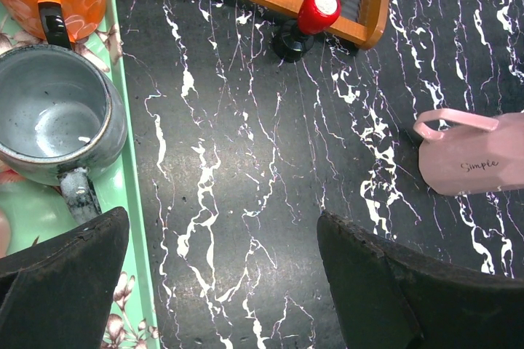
If the gripper's fingertips can travel only 10 centimeters, is the grey mug within reach? Answer in JSON. Answer: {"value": false}
With respect to the grey mug, does the green tray at pixel (30, 201) appear down or up in the frame? Answer in JSON. Answer: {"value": "down"}
In this image, should the gripper shift left or right to widen the gap between itself and the green tray at pixel (30, 201)? Answer in JSON. Answer: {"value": "right"}
